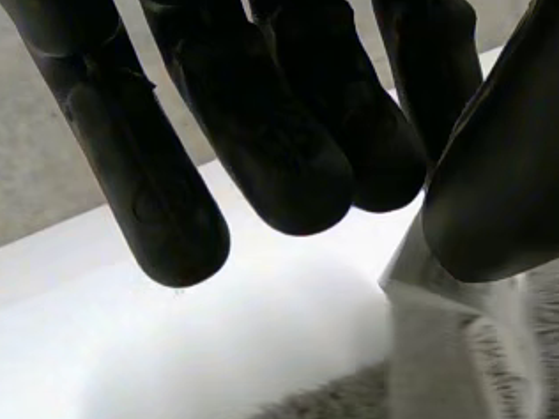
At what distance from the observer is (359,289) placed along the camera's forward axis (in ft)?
0.76

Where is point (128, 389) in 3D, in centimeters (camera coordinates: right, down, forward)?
(-4.7, 5.7, 22.3)

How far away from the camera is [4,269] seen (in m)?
0.44

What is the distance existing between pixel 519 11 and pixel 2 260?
0.42 meters

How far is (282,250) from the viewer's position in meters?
0.29

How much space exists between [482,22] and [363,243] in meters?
0.35

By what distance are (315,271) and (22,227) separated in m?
0.31

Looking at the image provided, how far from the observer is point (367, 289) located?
228mm

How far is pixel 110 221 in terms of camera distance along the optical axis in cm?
45.6

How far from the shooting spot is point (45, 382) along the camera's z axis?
25.2cm

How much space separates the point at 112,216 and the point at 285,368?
29.1cm

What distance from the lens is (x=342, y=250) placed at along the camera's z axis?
0.880 feet

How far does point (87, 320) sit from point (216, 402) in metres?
0.12

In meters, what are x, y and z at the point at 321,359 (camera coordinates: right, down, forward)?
(0.012, 0.043, 0.196)

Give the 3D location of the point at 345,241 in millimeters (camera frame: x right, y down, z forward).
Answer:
(26, 13, 274)

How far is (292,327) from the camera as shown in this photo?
0.22 m

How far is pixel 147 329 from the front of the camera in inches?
10.38
